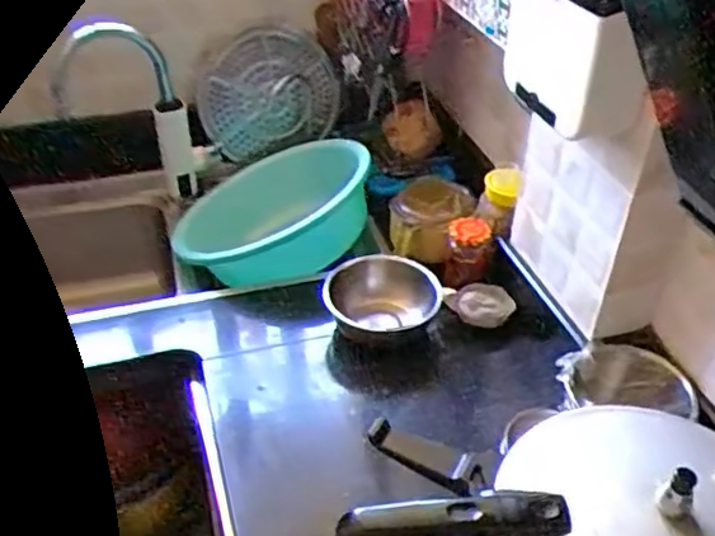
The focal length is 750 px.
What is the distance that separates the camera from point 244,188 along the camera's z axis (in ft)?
4.54

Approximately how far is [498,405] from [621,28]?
0.51 metres

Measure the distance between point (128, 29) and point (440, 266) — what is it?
24.94 inches

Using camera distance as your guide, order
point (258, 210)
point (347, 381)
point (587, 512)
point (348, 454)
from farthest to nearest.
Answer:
point (258, 210)
point (347, 381)
point (348, 454)
point (587, 512)

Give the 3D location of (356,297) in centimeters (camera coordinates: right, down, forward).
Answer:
(-0.2, 4.7, 117.2)

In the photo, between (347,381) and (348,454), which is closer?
(348,454)

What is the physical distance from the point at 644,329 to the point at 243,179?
744mm

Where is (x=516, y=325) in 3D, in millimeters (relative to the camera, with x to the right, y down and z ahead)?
(239, 87, 1123)

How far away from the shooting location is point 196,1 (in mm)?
1204

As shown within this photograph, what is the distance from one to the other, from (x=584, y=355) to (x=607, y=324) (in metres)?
0.09

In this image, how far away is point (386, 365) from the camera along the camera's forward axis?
1.10 meters

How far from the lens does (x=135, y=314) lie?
3.833 feet

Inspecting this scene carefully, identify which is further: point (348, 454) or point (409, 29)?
point (409, 29)

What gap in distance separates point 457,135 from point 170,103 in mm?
522

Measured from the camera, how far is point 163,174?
1.39m

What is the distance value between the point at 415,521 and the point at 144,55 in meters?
0.94

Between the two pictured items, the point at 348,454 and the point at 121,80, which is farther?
the point at 121,80

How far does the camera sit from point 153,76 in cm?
128.7

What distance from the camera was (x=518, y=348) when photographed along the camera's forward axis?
106.2 cm

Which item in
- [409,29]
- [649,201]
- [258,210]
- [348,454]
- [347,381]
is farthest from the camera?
[258,210]

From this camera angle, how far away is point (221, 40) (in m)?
1.28

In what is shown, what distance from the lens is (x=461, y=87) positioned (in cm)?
129.2

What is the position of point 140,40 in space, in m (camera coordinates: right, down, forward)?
(-0.356, -0.373, 1.229)
